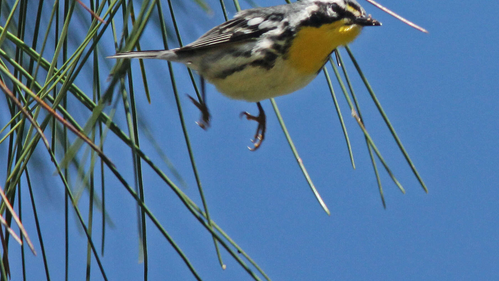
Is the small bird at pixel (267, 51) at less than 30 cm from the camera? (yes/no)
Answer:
No.
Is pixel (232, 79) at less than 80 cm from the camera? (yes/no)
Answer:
Yes.
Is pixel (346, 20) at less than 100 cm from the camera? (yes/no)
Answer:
Yes.
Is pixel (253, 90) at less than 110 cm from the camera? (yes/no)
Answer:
Yes.
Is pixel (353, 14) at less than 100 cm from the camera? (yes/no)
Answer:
Yes.
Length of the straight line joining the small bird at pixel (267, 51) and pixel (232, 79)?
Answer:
0.022 m.
